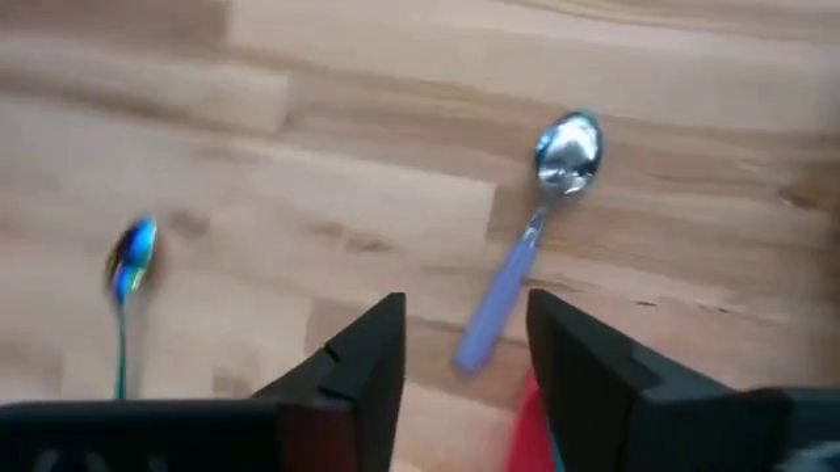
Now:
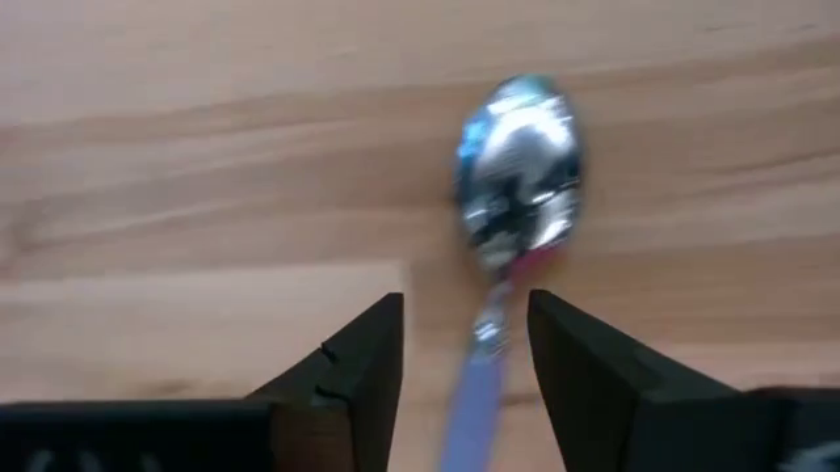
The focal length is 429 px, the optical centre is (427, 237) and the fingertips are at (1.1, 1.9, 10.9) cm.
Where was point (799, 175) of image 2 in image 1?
[703, 189]
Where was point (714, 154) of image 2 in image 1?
[663, 171]
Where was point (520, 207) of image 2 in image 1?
[563, 175]
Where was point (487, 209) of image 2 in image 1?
[547, 171]
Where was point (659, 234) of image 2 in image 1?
[631, 203]
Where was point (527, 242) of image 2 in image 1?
[564, 189]
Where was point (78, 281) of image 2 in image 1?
[308, 151]
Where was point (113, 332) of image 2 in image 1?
[313, 187]
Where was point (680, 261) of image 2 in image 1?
[640, 220]
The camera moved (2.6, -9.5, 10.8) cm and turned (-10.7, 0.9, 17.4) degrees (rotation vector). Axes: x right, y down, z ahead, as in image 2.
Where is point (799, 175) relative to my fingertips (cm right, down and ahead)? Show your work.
In image 1: (703, 189)
Lens distortion: small
With the camera's turn undone = (703, 189) rotated by (10.7, -0.9, -17.4) degrees = (669, 22)
Shift in y = 22 − 175 = -153 px
Pixels from centre = 22 − 237 = -215 px
Depth = (focal length × move down − pixels from centre × move ahead) ÷ shift = (429 × (-9.5) − (-215) × 10.8) ÷ (-153) = (-4075.5 − (-2322)) ÷ (-153) = -1753.5 ÷ (-153) = 11.5 cm
Right of the camera = (x − centre x) × depth ÷ focal length = (799 − 427) × 11.5 ÷ 429 = 10.0 cm
Down from the camera = (y − centre y) × depth ÷ focal length = (175 − 237) × 11.5 ÷ 429 = -1.7 cm
From the fingertips = (right, down, depth) − fingertips = (10.0, -1.7, 11.5) − (1.1, 1.9, 10.9) = (8.9, -3.6, 0.6) cm
Between the fingers? no
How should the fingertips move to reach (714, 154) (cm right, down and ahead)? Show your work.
In image 1: (663, 171)
Lens distortion: small
With the camera's turn undone = (663, 171) rotated by (10.7, -0.9, -17.4) degrees = (624, 16)
Shift in y = 16 − 154 = -138 px
Pixels from centre = 16 − 237 = -221 px
Depth = (focal length × move down − pixels from centre × move ahead) ÷ shift = (429 × (-9.5) − (-221) × 10.8) ÷ (-138) = (-4075.5 − (-2386.8)) ÷ (-138) = -1688.7 ÷ (-138) = 12.2 cm
Right of the camera = (x − centre x) × depth ÷ focal length = (714 − 427) × 12.2 ÷ 429 = 8.2 cm
Down from the camera = (y − centre y) × depth ÷ focal length = (154 − 237) × 12.2 ÷ 429 = -2.4 cm
From the fingertips = (right, down, depth) − fingertips = (8.2, -2.4, 12.2) − (1.1, 1.9, 10.9) = (7.1, -4.3, 1.3) cm
Between the fingers? no
